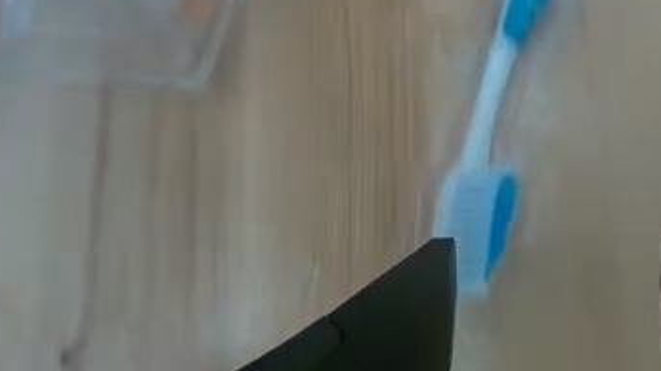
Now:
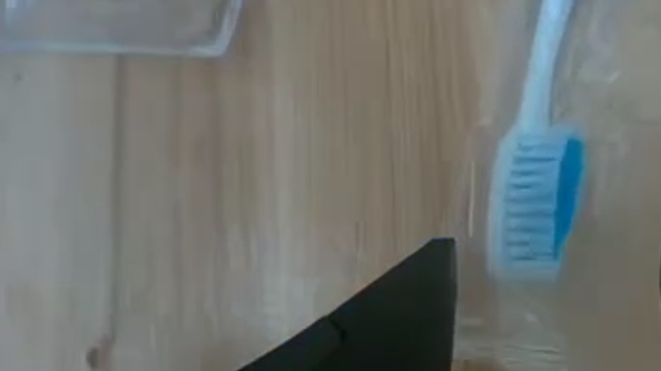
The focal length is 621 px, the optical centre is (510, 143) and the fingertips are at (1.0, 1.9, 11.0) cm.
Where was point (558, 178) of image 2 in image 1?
[493, 213]
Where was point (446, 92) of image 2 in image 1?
[400, 133]
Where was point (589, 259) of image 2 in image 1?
[519, 283]
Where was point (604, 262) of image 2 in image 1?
[532, 287]
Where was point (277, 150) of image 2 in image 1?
[247, 178]
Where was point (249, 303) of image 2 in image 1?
[214, 316]
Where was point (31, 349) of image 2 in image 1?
[6, 352]
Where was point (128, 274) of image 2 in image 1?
[102, 287]
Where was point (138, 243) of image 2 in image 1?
[113, 259]
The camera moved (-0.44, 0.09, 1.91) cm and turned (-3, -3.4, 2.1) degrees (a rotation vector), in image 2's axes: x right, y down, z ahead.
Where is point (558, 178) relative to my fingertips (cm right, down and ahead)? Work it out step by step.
Match in image 1: (493, 213)
Lens distortion: small, but there's too little parallax to triangulate reliably
Depth ~ 13.0 cm
Right of the camera = (x - centre x) * depth / focal length = (558 - 510) * 13.0 / 621 = 1.0 cm
Down from the camera = (y - centre y) * depth / focal length = (178 - 143) * 13.0 / 621 = 0.7 cm
From the fingertips = (right, down, depth) - fingertips = (1.0, 0.7, 13.0) - (1.0, 1.9, 11.0) = (0.0, -1.2, 2.0) cm
Between the fingers? no
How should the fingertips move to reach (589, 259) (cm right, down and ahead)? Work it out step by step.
Match in image 1: (519, 283)
Lens distortion: small
With the camera's turn undone = (519, 283) rotated by (3, 3.4, -2.1) degrees = (560, 248)
Disparity in x = 560 - 589 = -29 px
Pixels from centre = 560 - 510 = 50 px
Depth = (focal length * move right - pixels from centre * move ahead) / disparity = (621 * (-0.44) - 50 * 1.91) / (-29) = (-273.24 - 95.5) / (-29) = -368.74 / (-29) = 12.7 cm
Right of the camera = (x - centre x) * depth / focal length = (589 - 510) * 12.7 / 621 = 1.6 cm
Down from the camera = (y - centre y) * depth / focal length = (259 - 143) * 12.7 / 621 = 2.4 cm
From the fingertips = (right, down, depth) - fingertips = (1.6, 2.4, 12.7) - (1.0, 1.9, 11.0) = (0.6, 0.5, 1.7) cm
Between the fingers? maybe
